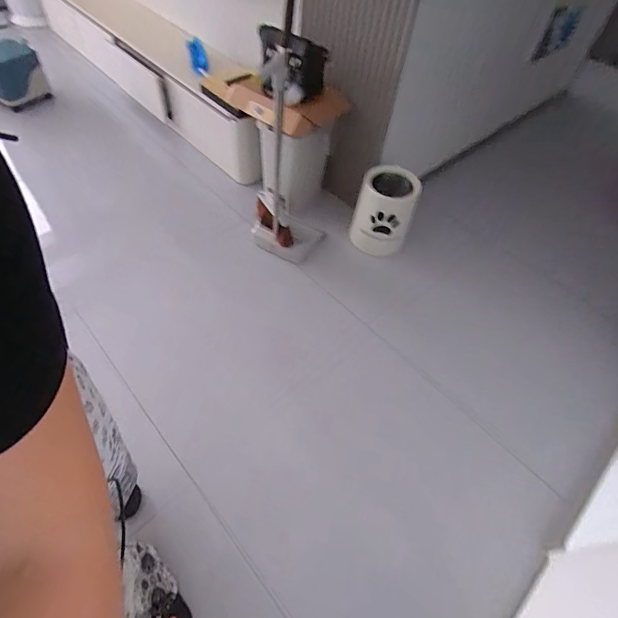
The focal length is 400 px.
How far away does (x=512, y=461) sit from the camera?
1.393 meters

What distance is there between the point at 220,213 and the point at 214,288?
0.400m

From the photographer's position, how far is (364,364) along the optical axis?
1657 millimetres

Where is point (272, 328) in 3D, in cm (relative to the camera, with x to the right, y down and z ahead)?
(-17.2, 8.8, 184.0)

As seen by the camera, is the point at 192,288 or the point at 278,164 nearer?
the point at 278,164

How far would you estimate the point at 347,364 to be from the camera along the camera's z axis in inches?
66.04

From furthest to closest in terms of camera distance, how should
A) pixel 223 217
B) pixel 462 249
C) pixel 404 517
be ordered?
pixel 223 217
pixel 462 249
pixel 404 517

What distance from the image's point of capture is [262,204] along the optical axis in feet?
5.916

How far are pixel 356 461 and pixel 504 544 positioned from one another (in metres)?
0.536

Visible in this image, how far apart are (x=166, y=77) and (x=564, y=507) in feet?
8.876

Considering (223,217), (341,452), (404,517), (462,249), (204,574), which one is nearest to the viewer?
(204,574)

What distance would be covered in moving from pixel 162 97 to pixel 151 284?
3.922ft

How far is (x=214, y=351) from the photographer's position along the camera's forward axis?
1.858m

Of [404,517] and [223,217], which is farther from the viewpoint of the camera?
[223,217]

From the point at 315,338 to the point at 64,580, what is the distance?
1.567 metres

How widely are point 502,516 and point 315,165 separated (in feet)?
4.757

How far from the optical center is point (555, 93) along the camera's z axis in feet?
7.228

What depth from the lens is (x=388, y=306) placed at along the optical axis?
1.693 meters

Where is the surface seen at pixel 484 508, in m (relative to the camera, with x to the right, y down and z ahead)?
(0.571, 0.649, 1.349)

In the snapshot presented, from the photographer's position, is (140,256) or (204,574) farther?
(140,256)

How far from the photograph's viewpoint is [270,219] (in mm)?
1754

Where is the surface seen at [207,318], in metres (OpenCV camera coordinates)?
(-0.518, 0.046, 2.003)

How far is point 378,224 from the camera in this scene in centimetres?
165.2
